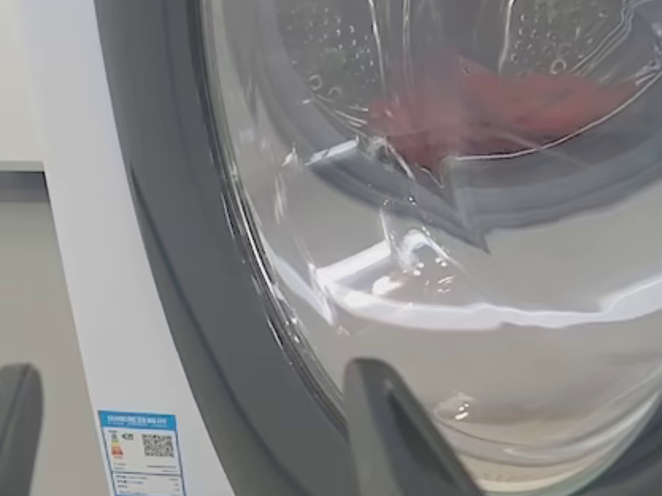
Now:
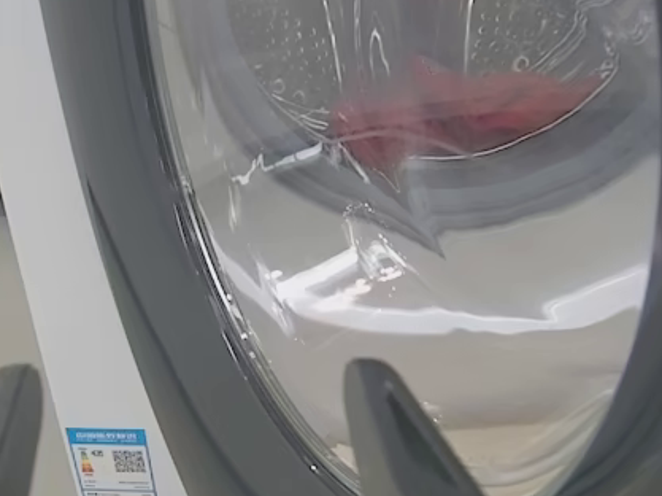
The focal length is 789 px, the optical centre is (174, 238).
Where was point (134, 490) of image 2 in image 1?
[161, 474]
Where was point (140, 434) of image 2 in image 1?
[170, 419]
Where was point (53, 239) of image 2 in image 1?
[94, 225]
